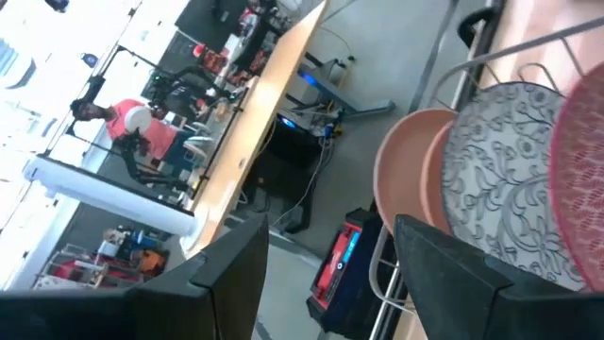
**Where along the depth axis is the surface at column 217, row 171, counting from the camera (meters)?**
2.128 m.

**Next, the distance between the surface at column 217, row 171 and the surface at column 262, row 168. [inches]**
13.1 in.

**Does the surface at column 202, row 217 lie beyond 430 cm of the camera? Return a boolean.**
False

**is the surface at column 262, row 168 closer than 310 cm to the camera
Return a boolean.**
True

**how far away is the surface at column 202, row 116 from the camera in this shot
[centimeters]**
274.7 cm.

